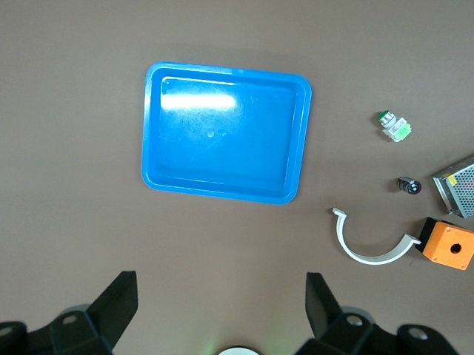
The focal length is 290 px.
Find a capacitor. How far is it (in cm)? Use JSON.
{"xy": [410, 185], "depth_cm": 56.3}
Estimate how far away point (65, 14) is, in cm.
58.0
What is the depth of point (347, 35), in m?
0.559
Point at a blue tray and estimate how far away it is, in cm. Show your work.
Pixel: (224, 129)
Edges: (144, 124), (304, 141)
Apparent size = √((304 - 144)² + (141 - 124)²) = 161 px
Actual size ≈ 32.8 cm
Depth = focal length · actual size / apparent size = 290 · 32.8 / 161 = 59.1 cm
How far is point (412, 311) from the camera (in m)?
0.665
